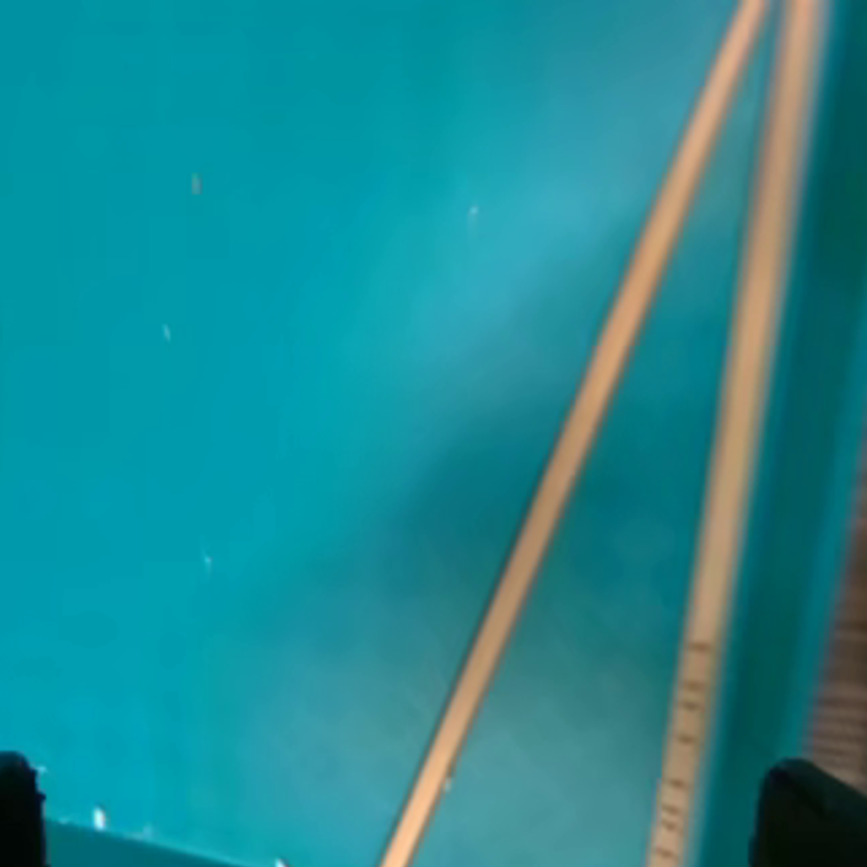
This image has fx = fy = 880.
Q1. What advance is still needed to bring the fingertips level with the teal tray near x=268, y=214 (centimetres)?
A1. That'd be 13.5 centimetres.

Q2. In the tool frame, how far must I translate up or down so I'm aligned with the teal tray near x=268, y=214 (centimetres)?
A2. Move 4.4 centimetres up.

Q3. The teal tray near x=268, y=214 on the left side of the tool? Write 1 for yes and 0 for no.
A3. 1

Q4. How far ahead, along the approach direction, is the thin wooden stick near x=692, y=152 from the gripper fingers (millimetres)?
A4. About 115 millimetres along the axis.

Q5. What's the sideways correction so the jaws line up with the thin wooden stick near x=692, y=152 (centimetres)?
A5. Should be 5.9 centimetres right.

